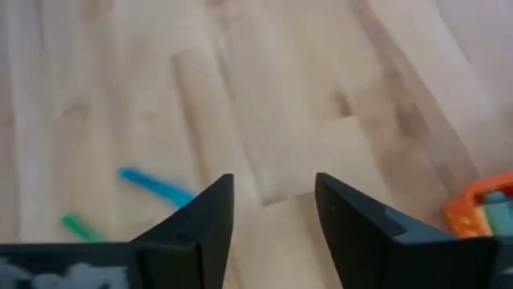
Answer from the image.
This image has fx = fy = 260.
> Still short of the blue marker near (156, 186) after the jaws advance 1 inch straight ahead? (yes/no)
Yes.
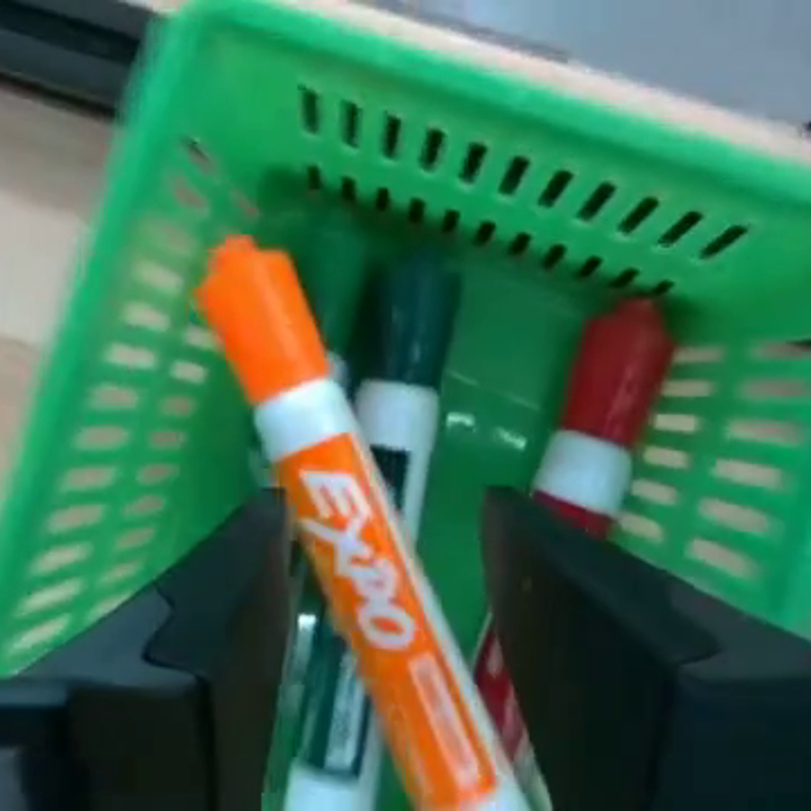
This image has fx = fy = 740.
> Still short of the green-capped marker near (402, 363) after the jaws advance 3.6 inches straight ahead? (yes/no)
No.
